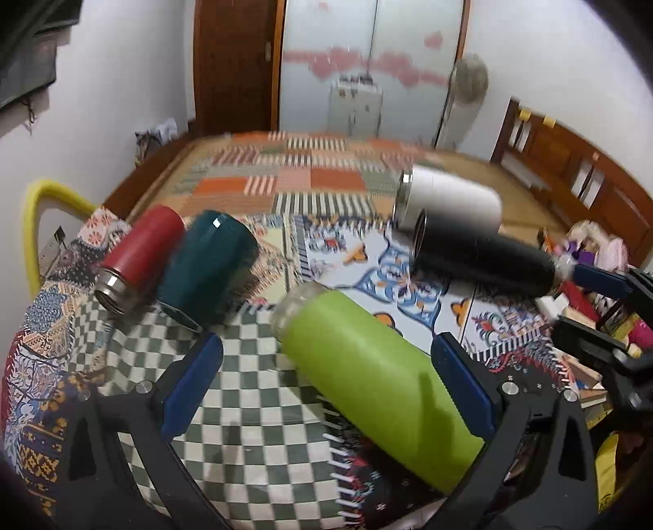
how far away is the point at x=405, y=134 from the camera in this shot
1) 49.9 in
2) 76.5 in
2

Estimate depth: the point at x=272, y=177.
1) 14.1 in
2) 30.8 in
2

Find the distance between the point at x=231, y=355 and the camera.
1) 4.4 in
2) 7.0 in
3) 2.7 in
2

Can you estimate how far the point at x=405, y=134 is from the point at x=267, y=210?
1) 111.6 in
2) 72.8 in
2

